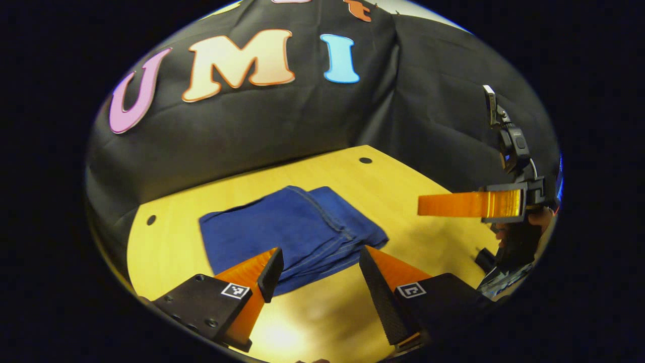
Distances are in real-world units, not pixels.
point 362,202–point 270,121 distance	38.4 cm
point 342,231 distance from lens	26.5 cm
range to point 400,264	9.5 cm
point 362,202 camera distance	37.9 cm
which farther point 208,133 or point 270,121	point 270,121
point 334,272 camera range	22.3 cm
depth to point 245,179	48.5 cm
